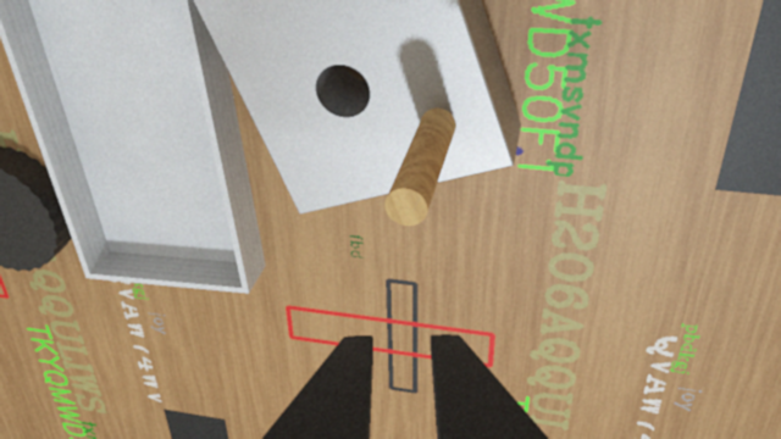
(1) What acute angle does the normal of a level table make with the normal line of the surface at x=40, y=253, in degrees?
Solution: 0 degrees
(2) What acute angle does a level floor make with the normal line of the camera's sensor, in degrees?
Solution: 55 degrees
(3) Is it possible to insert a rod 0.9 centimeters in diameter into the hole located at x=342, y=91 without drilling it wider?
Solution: yes
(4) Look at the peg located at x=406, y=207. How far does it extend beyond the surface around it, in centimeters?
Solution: 4.5 centimeters
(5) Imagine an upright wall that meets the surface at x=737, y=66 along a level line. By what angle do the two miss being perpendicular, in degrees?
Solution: 0 degrees
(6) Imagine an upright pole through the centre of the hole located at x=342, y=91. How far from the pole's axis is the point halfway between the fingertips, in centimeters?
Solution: 3.7 centimeters
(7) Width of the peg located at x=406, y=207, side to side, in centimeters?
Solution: 1.0 centimeters
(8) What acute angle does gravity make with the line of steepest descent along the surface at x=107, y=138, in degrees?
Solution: 90 degrees
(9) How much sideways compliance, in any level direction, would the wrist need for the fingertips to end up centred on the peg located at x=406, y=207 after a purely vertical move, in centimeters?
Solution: 0.8 centimeters
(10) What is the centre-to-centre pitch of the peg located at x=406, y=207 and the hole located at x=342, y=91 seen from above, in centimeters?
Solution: 2.9 centimeters
